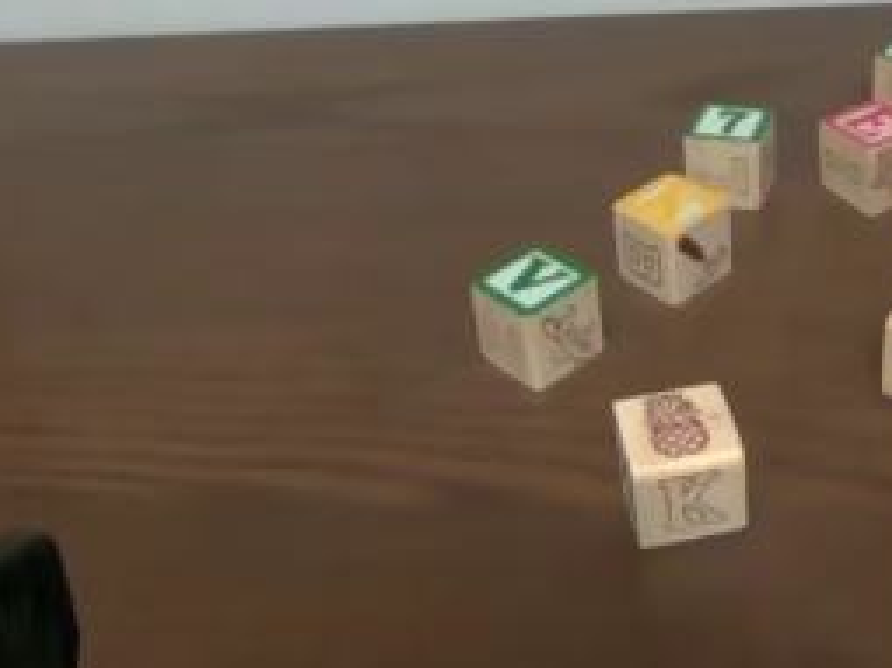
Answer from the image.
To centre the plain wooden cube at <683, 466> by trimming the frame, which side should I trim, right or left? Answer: left
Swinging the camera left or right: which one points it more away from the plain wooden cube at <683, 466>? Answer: left
